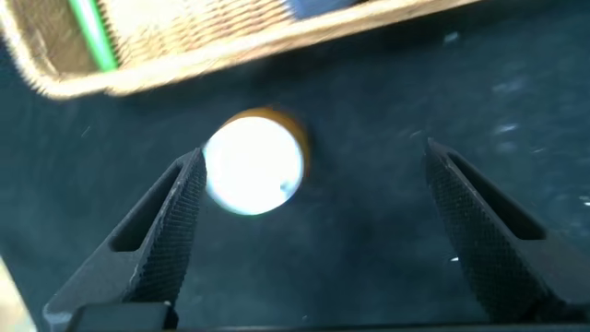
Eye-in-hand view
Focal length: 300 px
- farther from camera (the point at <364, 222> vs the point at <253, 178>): point at <364, 222>
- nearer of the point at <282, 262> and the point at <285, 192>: point at <285, 192>
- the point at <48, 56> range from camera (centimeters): 20.7
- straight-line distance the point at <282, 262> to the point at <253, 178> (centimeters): 14.4
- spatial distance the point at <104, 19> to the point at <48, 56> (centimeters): 6.3
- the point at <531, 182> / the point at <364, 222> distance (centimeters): 14.9
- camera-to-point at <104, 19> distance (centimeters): 24.7
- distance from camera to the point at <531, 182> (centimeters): 26.0
